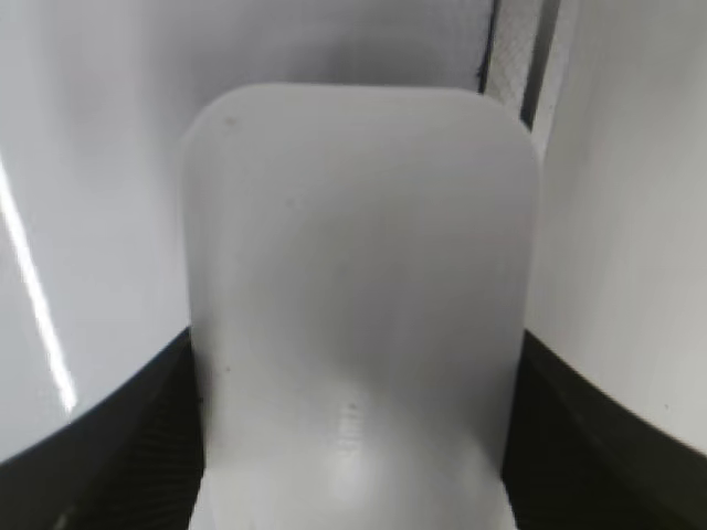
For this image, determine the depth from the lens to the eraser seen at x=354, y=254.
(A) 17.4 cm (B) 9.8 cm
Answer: (B)
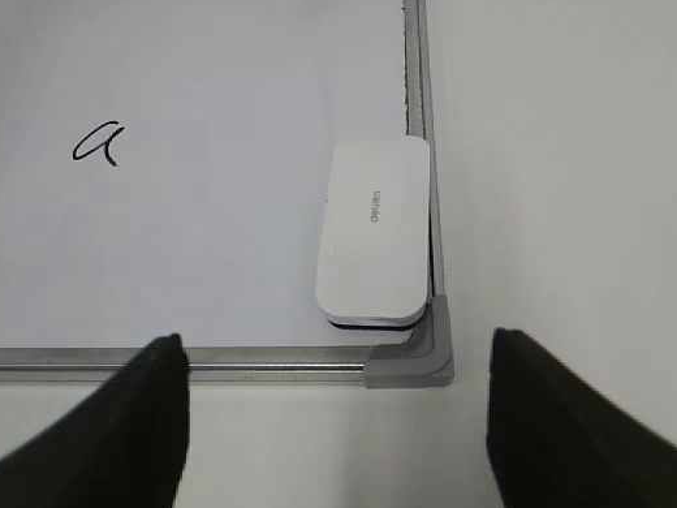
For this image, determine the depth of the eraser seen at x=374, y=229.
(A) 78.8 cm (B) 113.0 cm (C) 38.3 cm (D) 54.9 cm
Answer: (C)
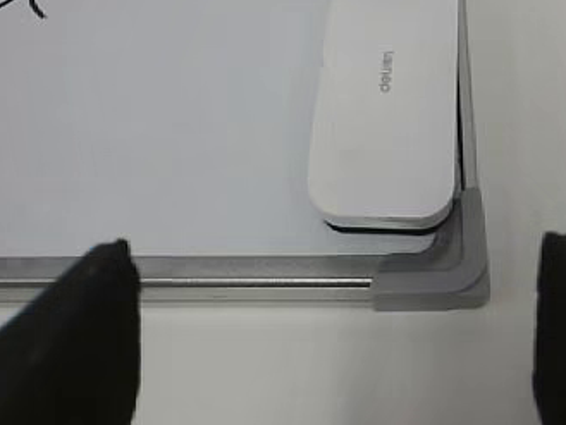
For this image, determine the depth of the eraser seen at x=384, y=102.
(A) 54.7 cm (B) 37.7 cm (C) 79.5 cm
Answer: (B)
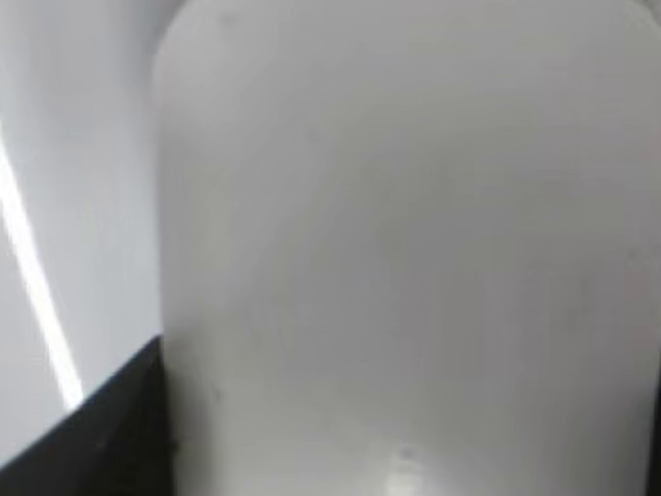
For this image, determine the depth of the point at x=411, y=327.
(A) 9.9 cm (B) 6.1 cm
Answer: (A)
